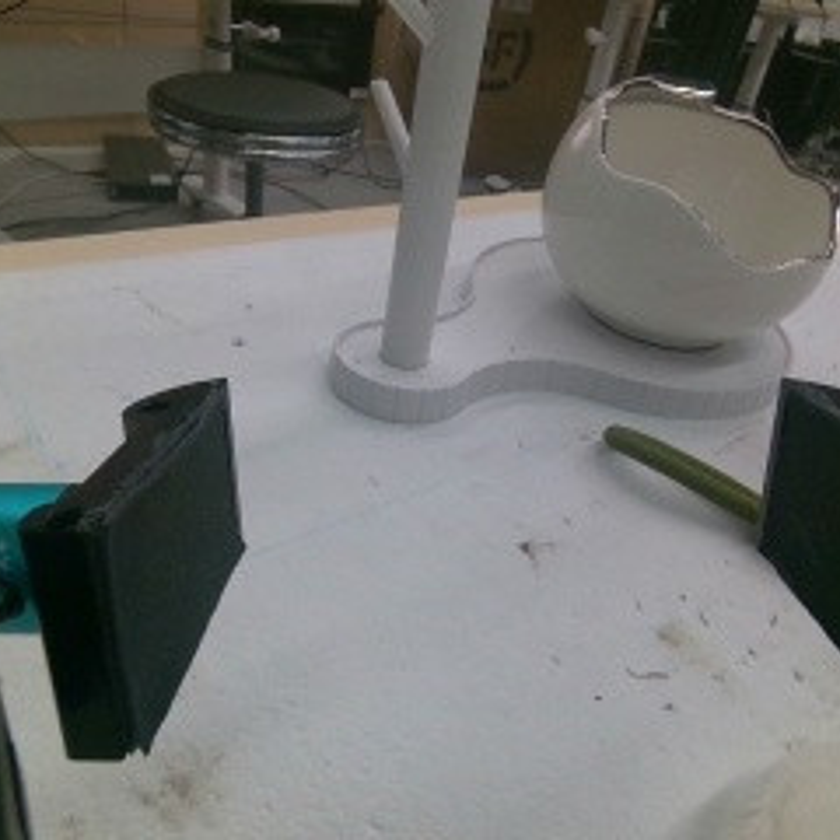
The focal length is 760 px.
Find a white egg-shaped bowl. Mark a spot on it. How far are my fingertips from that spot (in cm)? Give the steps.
Where the fingertips would meet: pixel (499, 470), depth ≈ 11.4 cm
White egg-shaped bowl: pixel (687, 218), depth ≈ 29.9 cm
Forward = object depth − fingertip depth = 29.9 − 11.4 = 18.5 cm
Right of the fingertips ≈ 9.0 cm
Down from the fingertips ≈ -8.7 cm
Total distance = √(forward² + right² + down²) = √(18.5² + 9.0² + (-8.7)²) = 22.3 cm
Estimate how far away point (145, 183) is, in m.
2.037
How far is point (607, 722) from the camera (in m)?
0.200
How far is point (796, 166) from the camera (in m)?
0.369
